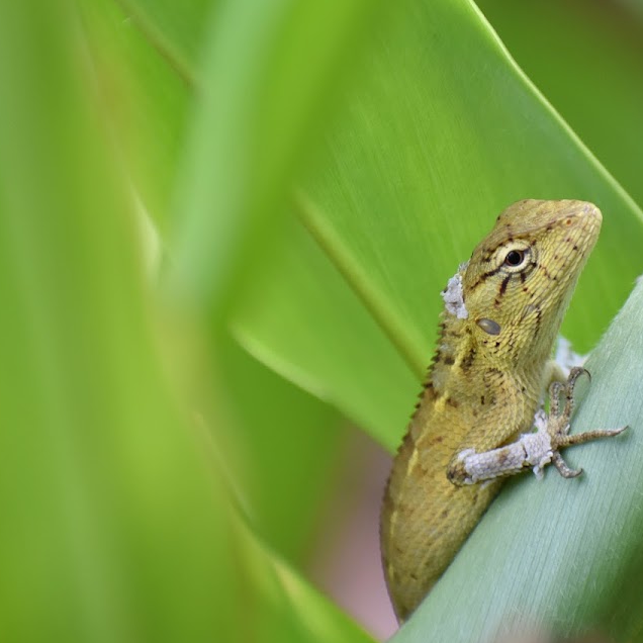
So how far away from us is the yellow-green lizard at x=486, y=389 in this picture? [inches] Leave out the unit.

7.2

